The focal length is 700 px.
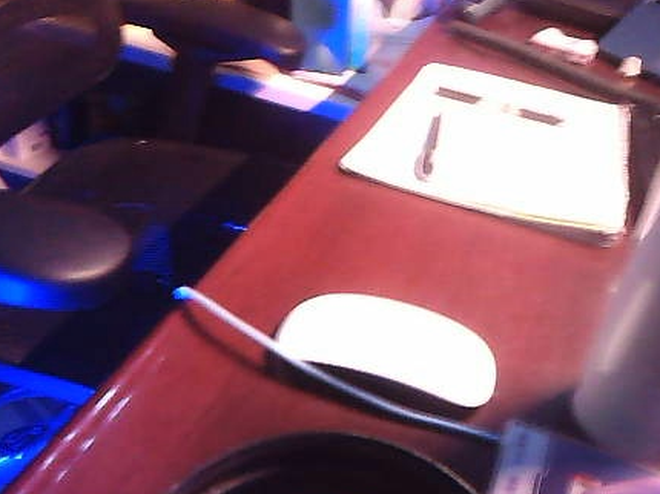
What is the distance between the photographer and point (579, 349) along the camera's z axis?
39.9 cm

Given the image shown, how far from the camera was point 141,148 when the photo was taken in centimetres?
109.6

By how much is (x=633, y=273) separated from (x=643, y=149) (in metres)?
0.373

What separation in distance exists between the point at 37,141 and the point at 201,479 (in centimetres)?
146.8

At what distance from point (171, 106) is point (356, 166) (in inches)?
24.31

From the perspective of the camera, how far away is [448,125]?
0.639 m

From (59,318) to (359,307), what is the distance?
456 millimetres

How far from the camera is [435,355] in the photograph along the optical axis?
14.24 inches

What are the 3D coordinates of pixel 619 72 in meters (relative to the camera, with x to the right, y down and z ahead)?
(0.359, -0.217, 0.857)

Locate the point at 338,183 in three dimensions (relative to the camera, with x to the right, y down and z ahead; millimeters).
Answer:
(7, -48, 534)

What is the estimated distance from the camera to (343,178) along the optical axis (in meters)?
0.540

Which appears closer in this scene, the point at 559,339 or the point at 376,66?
the point at 559,339

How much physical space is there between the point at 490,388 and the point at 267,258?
16.3cm

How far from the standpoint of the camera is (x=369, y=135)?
0.601 m

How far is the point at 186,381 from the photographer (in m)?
0.341

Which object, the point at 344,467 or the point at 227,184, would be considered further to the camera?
the point at 227,184

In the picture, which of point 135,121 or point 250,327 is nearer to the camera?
point 250,327

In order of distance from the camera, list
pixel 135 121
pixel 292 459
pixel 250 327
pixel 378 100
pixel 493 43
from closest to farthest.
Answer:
pixel 292 459 → pixel 250 327 → pixel 378 100 → pixel 493 43 → pixel 135 121

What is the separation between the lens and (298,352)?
35.4 cm

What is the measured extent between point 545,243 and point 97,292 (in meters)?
0.328

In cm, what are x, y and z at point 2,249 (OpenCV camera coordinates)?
(-22.7, 0.2, 50.8)

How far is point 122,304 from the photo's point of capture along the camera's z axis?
2.540 ft

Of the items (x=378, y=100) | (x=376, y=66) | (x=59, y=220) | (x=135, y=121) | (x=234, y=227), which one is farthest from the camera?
(x=135, y=121)
